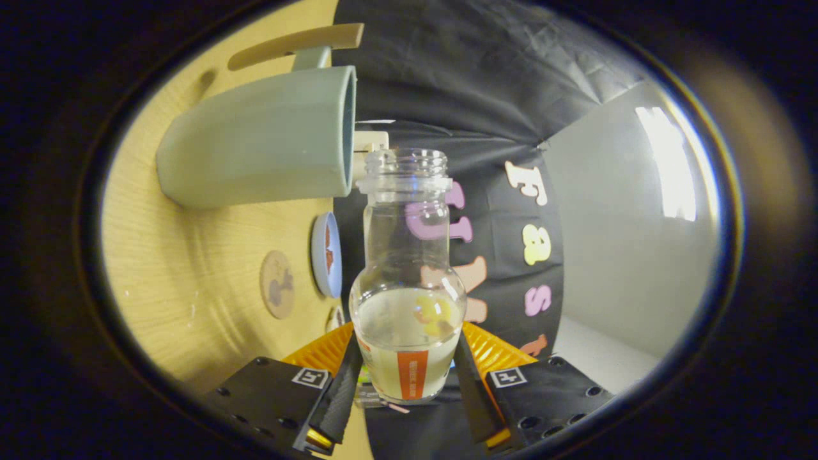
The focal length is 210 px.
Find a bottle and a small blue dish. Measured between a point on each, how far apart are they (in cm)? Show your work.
Bottle: at (407, 294), depth ≈ 8.8 cm
Small blue dish: at (328, 285), depth ≈ 32.0 cm
Difference in the image plane ≈ 15.2 cm
Depth difference = 32.0 - 8.8 = 23.2 cm
Total distance = √(difference in the image plane² + depth difference²) = √(15.2² + 23.2²) = 27.7 cm
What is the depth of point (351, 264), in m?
0.765
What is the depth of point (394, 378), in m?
0.096
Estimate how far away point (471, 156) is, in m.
1.030
